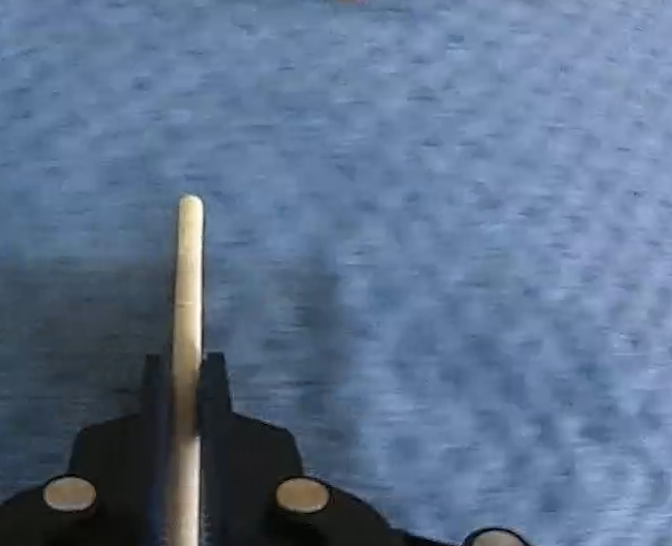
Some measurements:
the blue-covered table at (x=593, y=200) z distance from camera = 194 mm
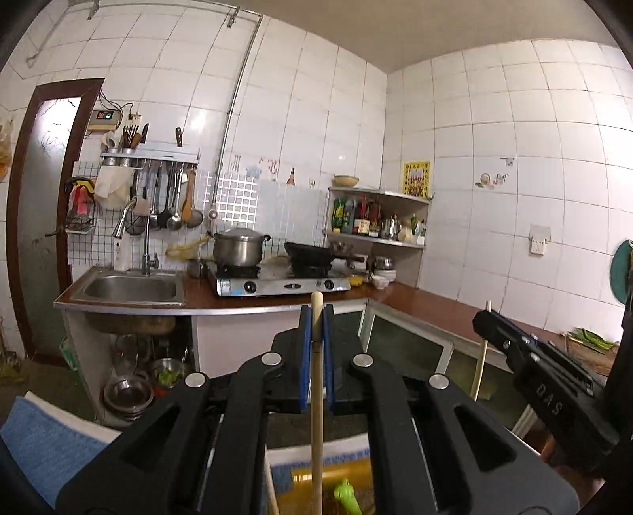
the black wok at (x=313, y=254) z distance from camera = 1282 mm
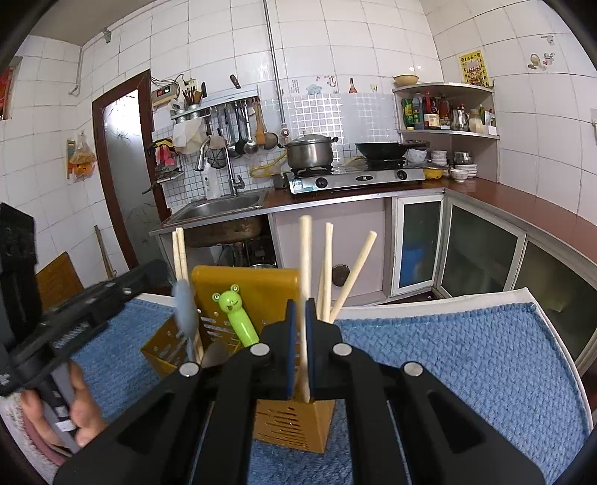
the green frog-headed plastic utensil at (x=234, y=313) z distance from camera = 169 mm
